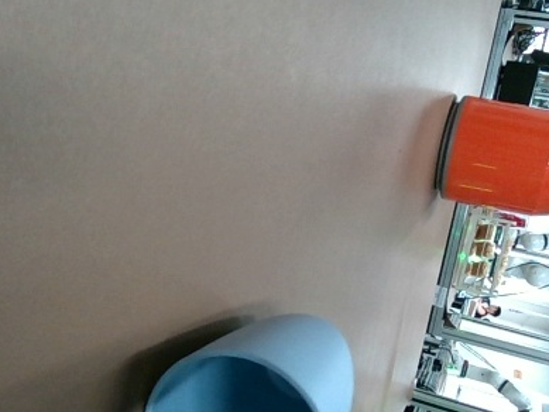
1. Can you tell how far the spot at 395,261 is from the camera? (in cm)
71.8 cm
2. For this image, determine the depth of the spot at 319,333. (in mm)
241 mm
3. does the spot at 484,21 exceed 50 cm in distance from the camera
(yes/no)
yes
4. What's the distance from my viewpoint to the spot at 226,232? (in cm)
24.8 cm
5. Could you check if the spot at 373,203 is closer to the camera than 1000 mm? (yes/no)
yes
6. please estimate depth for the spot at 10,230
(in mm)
140 mm
